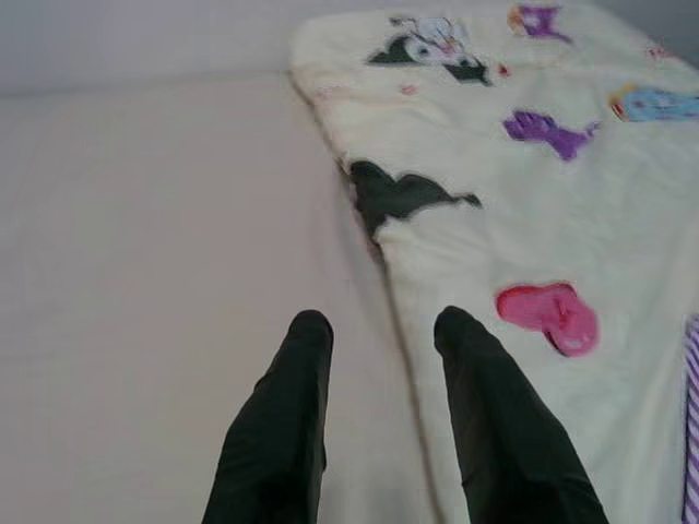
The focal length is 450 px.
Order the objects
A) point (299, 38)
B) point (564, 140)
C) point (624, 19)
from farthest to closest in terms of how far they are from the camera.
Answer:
point (624, 19), point (299, 38), point (564, 140)

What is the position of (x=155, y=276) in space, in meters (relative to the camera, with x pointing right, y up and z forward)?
(-0.196, -0.015, 0.446)

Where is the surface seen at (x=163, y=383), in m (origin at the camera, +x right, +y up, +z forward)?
(-0.152, -0.099, 0.358)

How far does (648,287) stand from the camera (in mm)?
348

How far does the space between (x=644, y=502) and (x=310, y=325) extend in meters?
0.25

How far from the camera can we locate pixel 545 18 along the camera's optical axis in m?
0.79

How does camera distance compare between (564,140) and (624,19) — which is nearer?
(564,140)

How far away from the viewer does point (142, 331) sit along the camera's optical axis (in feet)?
1.30

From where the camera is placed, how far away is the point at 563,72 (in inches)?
26.69

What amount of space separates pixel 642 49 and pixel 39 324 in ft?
3.08

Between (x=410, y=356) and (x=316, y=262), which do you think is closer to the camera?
(x=410, y=356)

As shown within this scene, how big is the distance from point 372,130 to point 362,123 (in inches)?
1.08

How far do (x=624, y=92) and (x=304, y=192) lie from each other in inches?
18.57

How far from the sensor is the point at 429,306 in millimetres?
331

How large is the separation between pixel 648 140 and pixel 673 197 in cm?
11.4

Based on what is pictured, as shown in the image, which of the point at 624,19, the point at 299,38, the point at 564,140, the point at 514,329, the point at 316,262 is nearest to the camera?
the point at 514,329

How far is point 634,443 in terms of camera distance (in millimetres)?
260

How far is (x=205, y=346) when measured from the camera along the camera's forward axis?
0.38 metres

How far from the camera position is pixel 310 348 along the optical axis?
0.09 meters

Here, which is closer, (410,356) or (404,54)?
(410,356)

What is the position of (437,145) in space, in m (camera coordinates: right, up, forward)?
(0.096, 0.130, 0.503)

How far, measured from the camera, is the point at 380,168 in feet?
1.55

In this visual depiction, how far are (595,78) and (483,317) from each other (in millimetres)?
536
